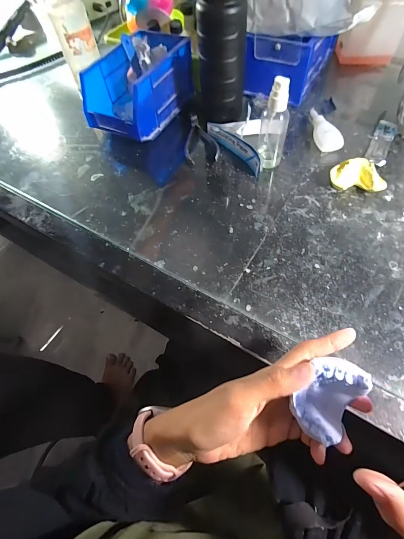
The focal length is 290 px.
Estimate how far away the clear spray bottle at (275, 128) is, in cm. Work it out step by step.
Edges: (282, 76), (267, 169)
Real span ~ 12.1 cm
Span in pixels = sqrt((282 - 267)**2 + (169 - 76)**2) = 94 px
Distance = focal length * real span / span in pixels = 290 * 12.1 / 94 = 37.3 cm
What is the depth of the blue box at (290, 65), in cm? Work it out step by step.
Edges: (246, 49), (333, 49)
Real span ~ 14.7 cm
Span in pixels = 333 - 246 = 87 px
Distance = focal length * real span / span in pixels = 290 * 14.7 / 87 = 49.0 cm
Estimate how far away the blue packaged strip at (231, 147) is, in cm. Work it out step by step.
Edges: (208, 123), (261, 170)
Real span ~ 10.2 cm
Span in pixels = sqrt((261 - 208)**2 + (170 - 123)**2) = 71 px
Distance = focal length * real span / span in pixels = 290 * 10.2 / 71 = 41.7 cm
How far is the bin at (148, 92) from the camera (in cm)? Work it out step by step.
Edges: (79, 84), (193, 84)
Real span ~ 17.9 cm
Span in pixels = 193 - 79 = 114 px
Distance = focal length * real span / span in pixels = 290 * 17.9 / 114 = 45.5 cm
